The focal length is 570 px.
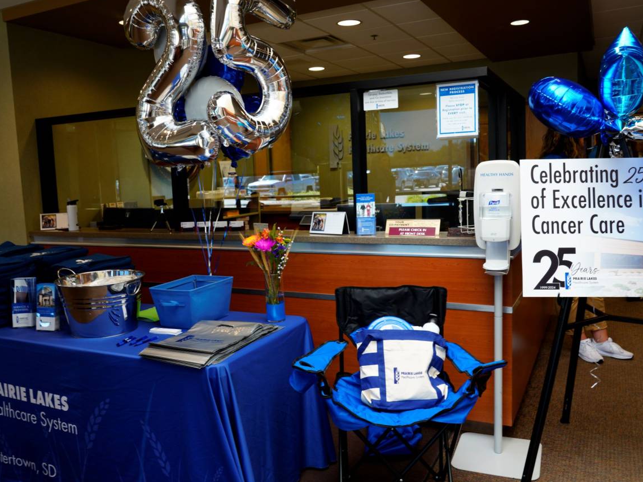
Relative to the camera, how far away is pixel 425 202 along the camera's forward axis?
20.2 feet

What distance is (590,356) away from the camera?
398 cm

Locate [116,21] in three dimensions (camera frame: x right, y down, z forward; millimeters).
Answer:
(-1706, -1825, 4696)

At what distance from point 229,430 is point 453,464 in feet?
4.08

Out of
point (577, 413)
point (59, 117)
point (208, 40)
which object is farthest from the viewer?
point (59, 117)

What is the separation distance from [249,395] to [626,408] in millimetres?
2346

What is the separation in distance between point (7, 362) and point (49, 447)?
0.40 m

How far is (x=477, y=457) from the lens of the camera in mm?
2709

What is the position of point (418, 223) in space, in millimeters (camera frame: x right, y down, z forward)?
(529, -94, 3096)

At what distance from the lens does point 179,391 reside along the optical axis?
2012mm

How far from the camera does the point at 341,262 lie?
3.24m

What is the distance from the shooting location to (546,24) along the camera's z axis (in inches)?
216

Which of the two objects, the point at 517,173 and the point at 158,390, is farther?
the point at 517,173

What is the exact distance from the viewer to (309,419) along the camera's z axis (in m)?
2.48

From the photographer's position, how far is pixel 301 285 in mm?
3373

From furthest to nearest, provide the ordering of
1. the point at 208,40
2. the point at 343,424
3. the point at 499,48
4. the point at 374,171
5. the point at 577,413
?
1. the point at 374,171
2. the point at 499,48
3. the point at 577,413
4. the point at 208,40
5. the point at 343,424

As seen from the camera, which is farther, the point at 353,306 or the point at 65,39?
the point at 65,39

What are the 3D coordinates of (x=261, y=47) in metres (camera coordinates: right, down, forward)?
(-0.25, -0.81, 2.37)

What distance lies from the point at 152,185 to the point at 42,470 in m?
3.69

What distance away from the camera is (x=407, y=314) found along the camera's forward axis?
2.48m

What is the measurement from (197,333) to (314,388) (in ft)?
1.98

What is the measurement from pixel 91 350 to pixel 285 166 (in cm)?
634

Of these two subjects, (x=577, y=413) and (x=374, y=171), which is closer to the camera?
(x=577, y=413)
